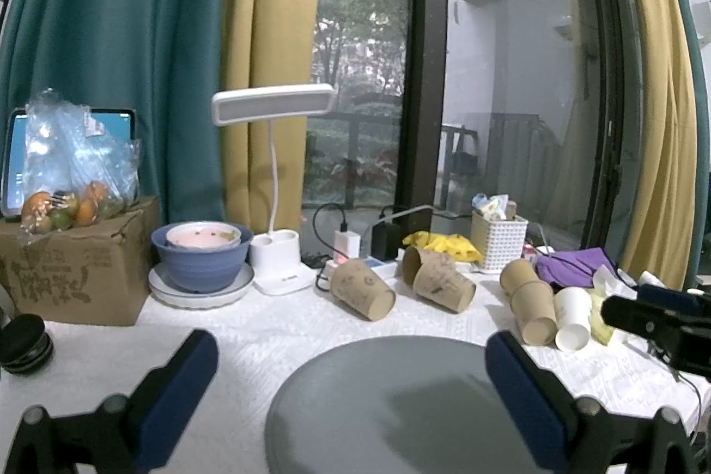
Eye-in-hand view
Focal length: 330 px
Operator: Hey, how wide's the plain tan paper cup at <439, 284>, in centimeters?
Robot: Somewhere near 6.4 centimeters.
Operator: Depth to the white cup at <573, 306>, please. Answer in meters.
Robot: Roughly 0.401 meters from the viewpoint.
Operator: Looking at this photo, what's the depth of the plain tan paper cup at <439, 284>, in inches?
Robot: That's 20.1 inches.
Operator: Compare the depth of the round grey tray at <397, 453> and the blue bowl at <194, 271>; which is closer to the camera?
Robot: That would be the round grey tray.
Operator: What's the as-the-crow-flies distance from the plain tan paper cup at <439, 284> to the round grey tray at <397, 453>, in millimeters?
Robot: About 305 millimeters, straight-line.
